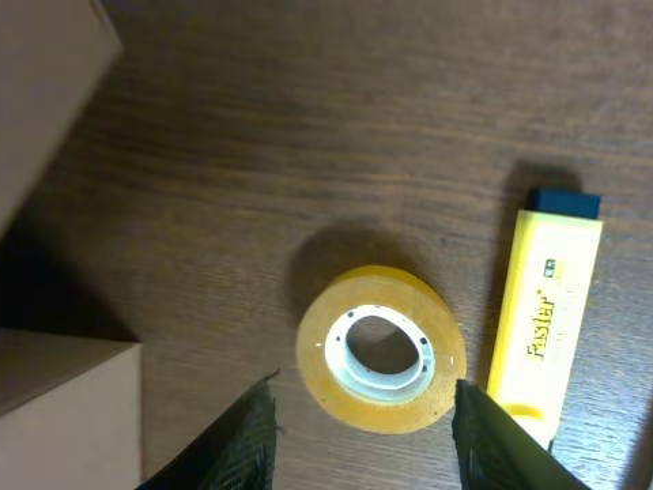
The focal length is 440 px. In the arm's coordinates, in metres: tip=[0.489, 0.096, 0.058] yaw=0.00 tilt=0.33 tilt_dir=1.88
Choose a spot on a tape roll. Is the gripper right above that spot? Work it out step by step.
Tape roll: at (388, 403)
Going straight down, the gripper lands at: (386, 315)
Error right in the image ≈ 0.001 m
Error up in the image ≈ -0.026 m
Image right, in the arm's axes = (cos(yaw), sin(yaw)) = (cos(0.00), sin(0.00)) = (1.000, 0.000)
Image up, in the arm's axes = (-sin(yaw), cos(yaw)) = (0.000, 1.000)
Move = error right × image right + error up × image up = 0.001 × (1.000, 0.000) + (-0.026) × (0.000, 1.000) = (0.001, -0.026) m
New position = tip + move = (0.489, 0.096) + (0.001, -0.026) = (0.490, 0.070) m
Length of the move = √(0.001² + (-0.026)²) = 0.026 m
Lined up (within 0.02 m)? 0.026 ≥ 0.02, so no
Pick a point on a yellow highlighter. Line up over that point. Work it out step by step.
Yellow highlighter: at (557, 236)
Going straight down, the gripper lands at: (386, 315)
Error right in the image ≈ 0.054 m
Error up in the image ≈ 0.032 m
Image right, in the arm's axes = (cos(yaw), sin(yaw)) = (cos(0.00), sin(0.00)) = (1.000, 0.000)
Image up, in the arm's axes = (-sin(yaw), cos(yaw)) = (0.000, 1.000)
Move = error right × image right + error up × image up = 0.054 × (1.000, 0.000) + 0.032 × (0.000, 1.000) = (0.054, 0.032) m
New position = tip + move = (0.489, 0.096) + (0.054, 0.032) = (0.543, 0.128) m
Length of the move = √(0.054² + 0.032²) = 0.063 m
Lined up before the move (within 0.02 m)? 0.063 ≥ 0.02, so no
